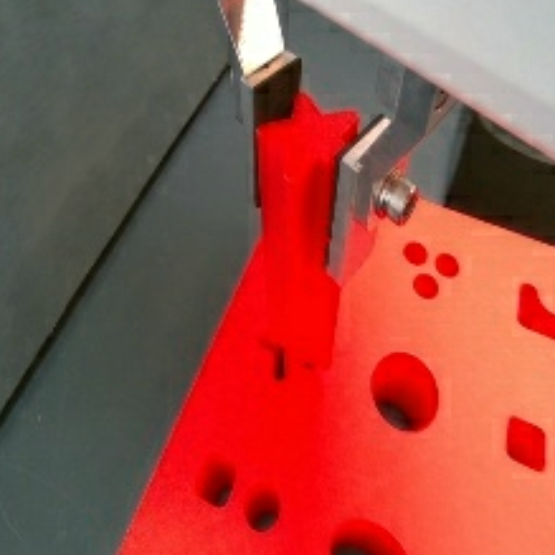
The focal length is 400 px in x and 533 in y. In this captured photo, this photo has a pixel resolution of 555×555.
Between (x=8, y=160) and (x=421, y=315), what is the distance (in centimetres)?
28.7

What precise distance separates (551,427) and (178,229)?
0.903 feet

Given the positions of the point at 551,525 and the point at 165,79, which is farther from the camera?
the point at 165,79

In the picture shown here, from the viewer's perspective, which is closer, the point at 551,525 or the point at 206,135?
the point at 551,525

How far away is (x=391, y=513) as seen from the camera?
7.11 inches

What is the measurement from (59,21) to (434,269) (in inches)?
12.37

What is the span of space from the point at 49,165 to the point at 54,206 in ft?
0.076

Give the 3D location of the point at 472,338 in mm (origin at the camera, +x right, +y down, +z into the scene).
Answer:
(111, 26, 222)

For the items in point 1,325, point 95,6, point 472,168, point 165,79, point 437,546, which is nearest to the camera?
point 437,546

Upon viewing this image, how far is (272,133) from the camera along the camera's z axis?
0.129 meters

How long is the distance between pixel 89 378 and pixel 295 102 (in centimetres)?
21.5

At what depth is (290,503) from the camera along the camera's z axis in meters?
0.185

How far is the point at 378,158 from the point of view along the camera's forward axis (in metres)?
0.111

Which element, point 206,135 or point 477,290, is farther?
point 206,135

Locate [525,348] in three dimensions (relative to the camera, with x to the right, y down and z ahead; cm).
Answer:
(13.9, 3.0, 21.8)

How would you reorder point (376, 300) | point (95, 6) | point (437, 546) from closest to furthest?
point (437, 546), point (376, 300), point (95, 6)

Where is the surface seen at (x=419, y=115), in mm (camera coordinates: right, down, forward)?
(36, -31, 102)

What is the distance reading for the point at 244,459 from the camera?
0.639ft

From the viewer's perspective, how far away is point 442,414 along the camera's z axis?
0.202 metres

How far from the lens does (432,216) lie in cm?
26.5

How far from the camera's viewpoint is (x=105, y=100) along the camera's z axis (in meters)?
0.335

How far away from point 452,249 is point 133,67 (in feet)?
0.954

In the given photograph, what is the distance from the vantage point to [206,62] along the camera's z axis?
16.51 inches
